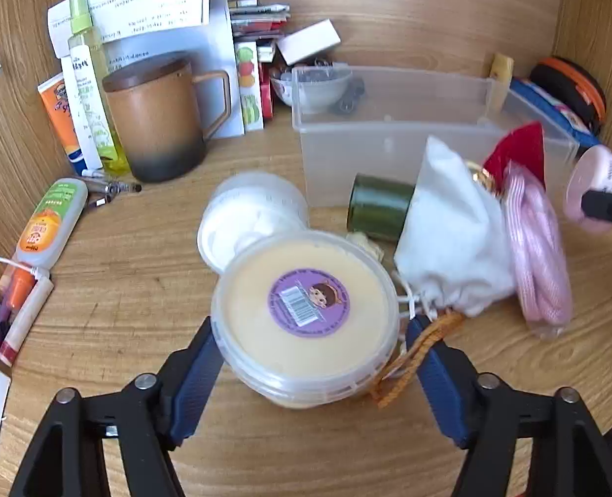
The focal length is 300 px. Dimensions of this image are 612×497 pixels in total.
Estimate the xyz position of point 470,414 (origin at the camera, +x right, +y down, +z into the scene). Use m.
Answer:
(0.043, 0.044, 0.062)

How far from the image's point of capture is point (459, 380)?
0.243 ft

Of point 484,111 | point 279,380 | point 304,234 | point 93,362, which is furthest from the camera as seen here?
point 484,111

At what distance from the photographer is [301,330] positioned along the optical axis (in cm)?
9.9

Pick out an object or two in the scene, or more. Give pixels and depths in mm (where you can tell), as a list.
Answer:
- round yellow tub [303,317]: 102 mm
- wooden desk [121,277]: 197 mm
- clear plastic bin [417,135]
- red pouch [520,150]: 184 mm
- pink cord [541,259]
- white cloth bag [456,239]: 139 mm

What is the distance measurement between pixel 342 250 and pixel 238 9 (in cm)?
32.8

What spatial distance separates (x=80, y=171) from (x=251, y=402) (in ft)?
1.141

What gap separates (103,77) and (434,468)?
40.3 centimetres

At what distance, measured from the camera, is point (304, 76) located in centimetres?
29.8

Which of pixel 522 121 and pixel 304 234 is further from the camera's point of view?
pixel 522 121

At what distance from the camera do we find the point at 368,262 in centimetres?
11.9

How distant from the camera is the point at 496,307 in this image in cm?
16.9

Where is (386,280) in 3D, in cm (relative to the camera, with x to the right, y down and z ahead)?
(3.1, 1.2, 11.4)

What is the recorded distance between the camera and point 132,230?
0.757 feet

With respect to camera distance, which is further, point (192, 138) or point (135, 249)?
point (192, 138)

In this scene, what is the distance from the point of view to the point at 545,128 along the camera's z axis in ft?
0.712

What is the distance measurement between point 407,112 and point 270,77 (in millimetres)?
172

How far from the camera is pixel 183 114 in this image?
24.3 centimetres
